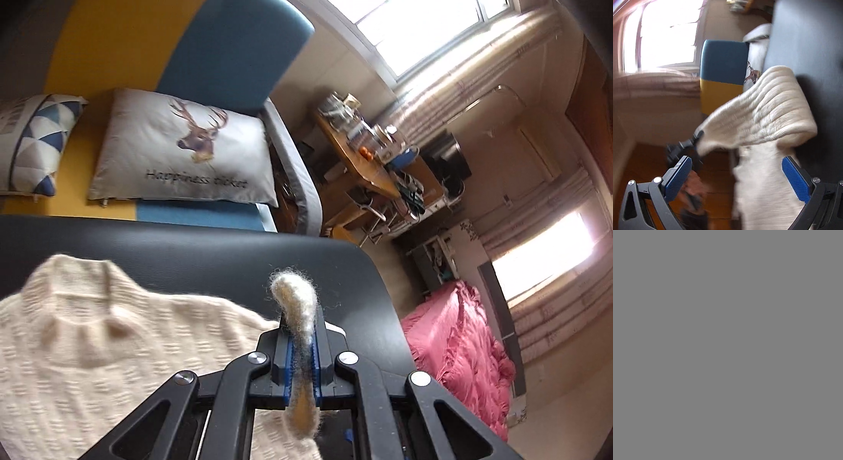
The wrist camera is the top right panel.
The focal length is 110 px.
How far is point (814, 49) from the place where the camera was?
104mm

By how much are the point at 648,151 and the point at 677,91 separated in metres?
1.38

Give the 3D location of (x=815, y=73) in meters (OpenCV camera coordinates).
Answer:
(0.123, -0.064, 0.111)

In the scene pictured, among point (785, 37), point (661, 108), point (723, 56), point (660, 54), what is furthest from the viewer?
point (661, 108)

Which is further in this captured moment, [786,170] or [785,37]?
[785,37]

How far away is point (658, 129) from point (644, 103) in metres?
0.50

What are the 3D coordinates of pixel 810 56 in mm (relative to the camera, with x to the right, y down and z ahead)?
(125, -95, 115)

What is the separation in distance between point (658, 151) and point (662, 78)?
132.2 centimetres

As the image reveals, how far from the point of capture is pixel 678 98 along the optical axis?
1.31 m

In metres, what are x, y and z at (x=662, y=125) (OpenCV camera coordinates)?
(-1.037, 0.144, 1.508)

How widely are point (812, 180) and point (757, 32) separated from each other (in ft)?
1.93

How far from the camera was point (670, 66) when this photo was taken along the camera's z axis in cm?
112.7

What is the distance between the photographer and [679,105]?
1.37 metres

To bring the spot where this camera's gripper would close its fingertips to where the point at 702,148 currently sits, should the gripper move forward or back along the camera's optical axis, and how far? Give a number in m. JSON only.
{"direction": "forward", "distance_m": 0.191}

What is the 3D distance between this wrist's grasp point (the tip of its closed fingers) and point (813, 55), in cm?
18.4

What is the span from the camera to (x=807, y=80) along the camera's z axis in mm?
131

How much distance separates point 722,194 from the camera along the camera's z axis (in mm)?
1213

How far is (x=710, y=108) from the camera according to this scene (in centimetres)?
114.0

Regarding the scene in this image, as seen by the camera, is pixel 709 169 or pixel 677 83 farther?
pixel 709 169

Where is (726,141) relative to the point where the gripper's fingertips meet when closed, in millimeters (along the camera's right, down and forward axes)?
(-14, 23, 156)

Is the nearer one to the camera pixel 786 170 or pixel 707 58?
pixel 786 170

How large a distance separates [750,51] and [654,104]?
1.39m

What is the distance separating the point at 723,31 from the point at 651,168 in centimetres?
214.9

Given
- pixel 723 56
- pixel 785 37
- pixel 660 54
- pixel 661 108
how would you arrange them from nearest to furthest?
pixel 785 37
pixel 723 56
pixel 660 54
pixel 661 108

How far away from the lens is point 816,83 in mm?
110

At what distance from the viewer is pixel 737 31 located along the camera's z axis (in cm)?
90.5

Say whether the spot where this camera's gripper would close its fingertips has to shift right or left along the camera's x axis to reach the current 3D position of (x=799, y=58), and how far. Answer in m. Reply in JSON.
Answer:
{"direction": "right", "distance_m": 0.112}
